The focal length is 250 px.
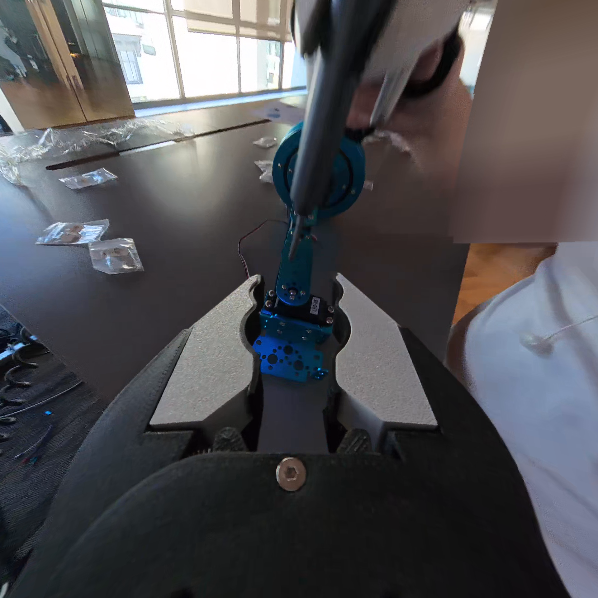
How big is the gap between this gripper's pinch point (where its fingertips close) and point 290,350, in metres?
0.075

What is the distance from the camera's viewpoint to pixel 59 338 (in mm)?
200

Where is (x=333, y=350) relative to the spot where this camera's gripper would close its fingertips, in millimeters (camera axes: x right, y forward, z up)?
(31, 69, -60)

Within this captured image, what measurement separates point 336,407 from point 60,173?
1.722 feet

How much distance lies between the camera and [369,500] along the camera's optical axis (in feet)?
0.152

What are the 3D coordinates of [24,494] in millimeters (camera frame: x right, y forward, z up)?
(-985, 899, -701)

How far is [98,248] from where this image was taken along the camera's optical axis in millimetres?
267

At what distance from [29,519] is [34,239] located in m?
1.190

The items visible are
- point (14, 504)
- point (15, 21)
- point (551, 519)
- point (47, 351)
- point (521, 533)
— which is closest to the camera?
point (521, 533)

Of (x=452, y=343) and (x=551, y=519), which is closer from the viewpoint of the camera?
(x=551, y=519)

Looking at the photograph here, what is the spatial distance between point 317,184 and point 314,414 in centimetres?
15.3

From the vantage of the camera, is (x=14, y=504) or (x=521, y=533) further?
(x=14, y=504)

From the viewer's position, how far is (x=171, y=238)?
0.995ft

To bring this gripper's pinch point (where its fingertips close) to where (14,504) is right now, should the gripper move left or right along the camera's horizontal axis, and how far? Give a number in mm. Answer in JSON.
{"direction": "left", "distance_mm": 996}

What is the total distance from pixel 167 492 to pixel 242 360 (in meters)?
0.038

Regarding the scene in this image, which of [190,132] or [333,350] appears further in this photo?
[190,132]

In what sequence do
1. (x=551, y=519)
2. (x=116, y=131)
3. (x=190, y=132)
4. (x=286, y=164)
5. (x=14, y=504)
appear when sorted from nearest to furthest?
1. (x=551, y=519)
2. (x=286, y=164)
3. (x=116, y=131)
4. (x=190, y=132)
5. (x=14, y=504)

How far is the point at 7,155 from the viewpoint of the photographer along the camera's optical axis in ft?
1.219

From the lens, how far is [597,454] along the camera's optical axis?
0.148 meters

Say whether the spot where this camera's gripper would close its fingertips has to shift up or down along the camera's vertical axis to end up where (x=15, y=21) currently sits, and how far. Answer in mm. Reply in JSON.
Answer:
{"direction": "up", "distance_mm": 1927}

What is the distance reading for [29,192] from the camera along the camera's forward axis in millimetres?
332

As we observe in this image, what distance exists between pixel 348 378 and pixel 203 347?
0.049m

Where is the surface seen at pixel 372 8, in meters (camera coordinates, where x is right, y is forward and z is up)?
(0.022, 0.074, 0.086)

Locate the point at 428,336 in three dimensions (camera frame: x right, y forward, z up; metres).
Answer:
(0.127, 0.246, -0.037)

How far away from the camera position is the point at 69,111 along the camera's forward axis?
2.177m

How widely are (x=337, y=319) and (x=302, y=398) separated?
109 mm

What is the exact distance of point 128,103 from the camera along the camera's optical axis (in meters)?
2.506
